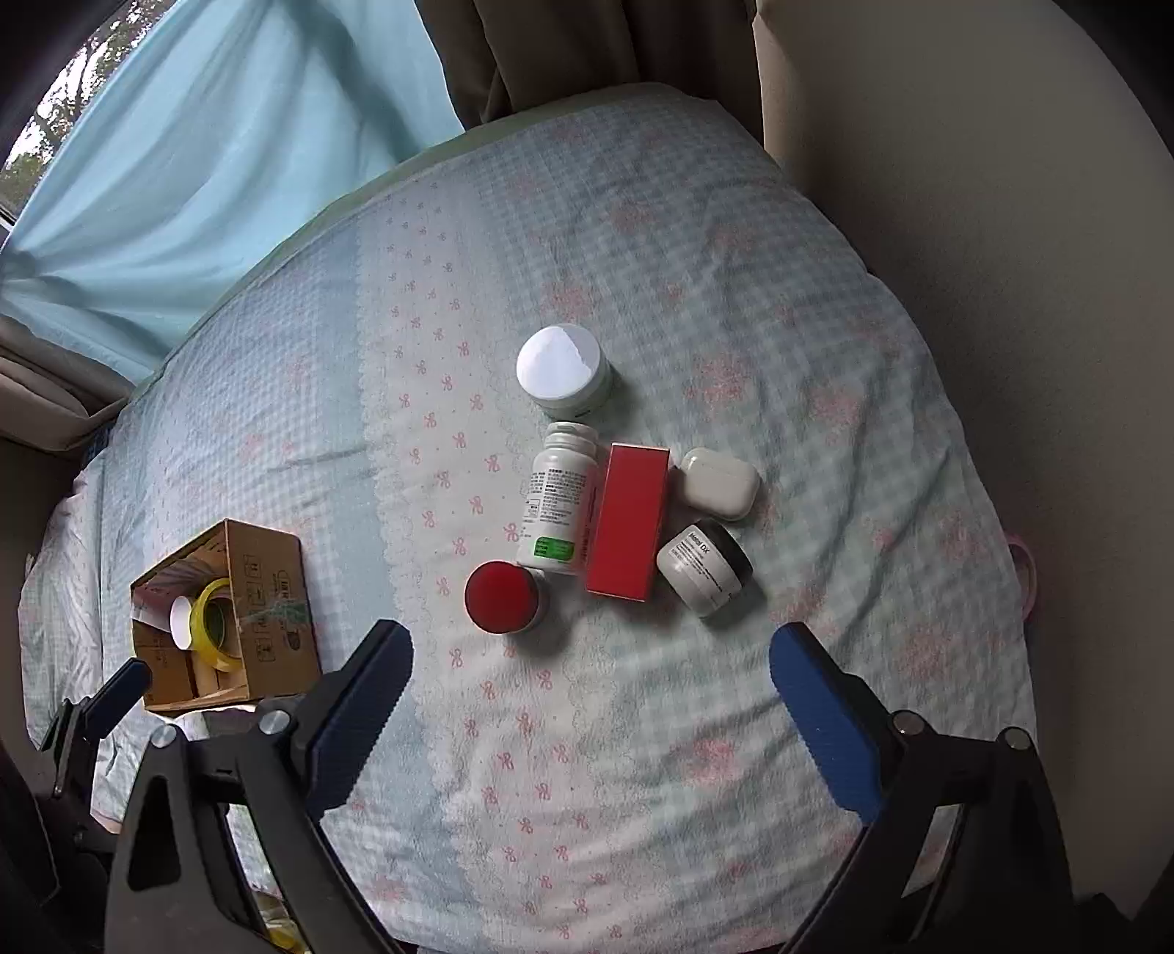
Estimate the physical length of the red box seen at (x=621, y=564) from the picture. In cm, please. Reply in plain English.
End to end, the red box seen at (x=621, y=564) spans about 10.3 cm.
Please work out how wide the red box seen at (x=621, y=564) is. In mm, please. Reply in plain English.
A gripper closing on the red box seen at (x=621, y=564) needs an opening of about 42 mm.
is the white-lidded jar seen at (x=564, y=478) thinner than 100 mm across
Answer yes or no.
Yes
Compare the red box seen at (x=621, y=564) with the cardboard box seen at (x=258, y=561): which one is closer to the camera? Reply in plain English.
The nearer to the camera, of the red box seen at (x=621, y=564) and the cardboard box seen at (x=258, y=561), is the red box.
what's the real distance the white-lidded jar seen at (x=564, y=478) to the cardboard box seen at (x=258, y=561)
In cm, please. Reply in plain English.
The segment joining the white-lidded jar seen at (x=564, y=478) and the cardboard box seen at (x=258, y=561) has a length of 30.8 cm.
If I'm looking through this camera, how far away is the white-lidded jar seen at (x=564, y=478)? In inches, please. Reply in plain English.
The white-lidded jar seen at (x=564, y=478) has a depth from the camera of 12.2 in.
